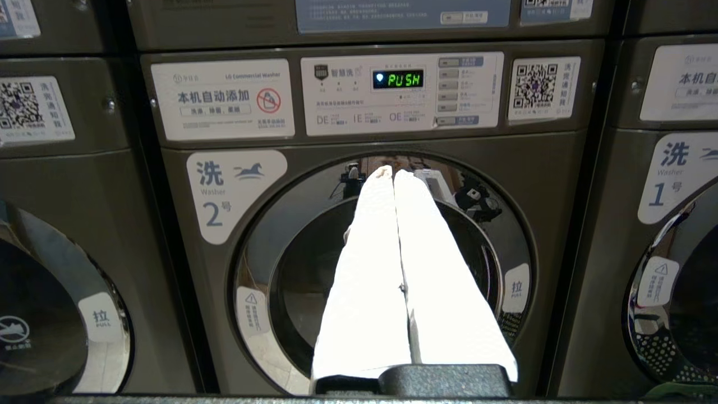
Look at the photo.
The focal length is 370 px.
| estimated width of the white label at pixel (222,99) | 10.3 cm |
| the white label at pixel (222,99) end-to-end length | 18.5 cm |
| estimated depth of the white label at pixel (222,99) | 50.7 cm |
